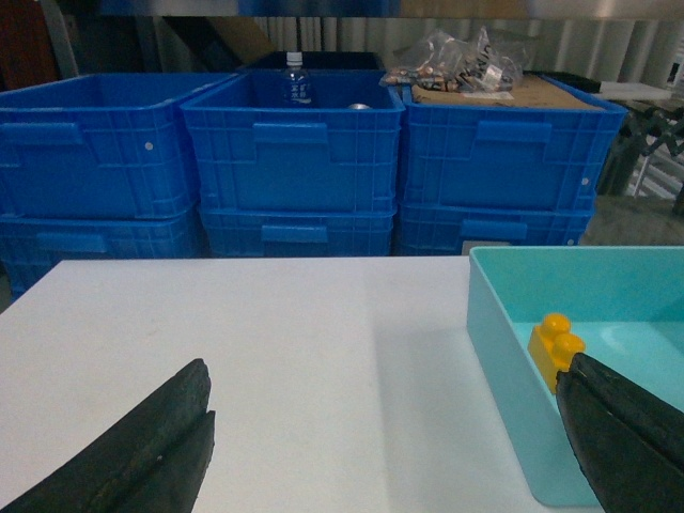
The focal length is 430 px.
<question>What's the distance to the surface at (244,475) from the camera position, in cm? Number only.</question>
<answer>34.1</answer>
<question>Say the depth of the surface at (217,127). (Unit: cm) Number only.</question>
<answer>60.2</answer>
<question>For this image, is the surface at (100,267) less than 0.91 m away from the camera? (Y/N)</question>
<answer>Y</answer>
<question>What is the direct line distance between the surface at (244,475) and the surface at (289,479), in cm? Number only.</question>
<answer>3.6</answer>
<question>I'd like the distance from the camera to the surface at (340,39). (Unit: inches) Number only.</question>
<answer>76.8</answer>
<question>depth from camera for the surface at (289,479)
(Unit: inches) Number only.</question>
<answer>13.3</answer>
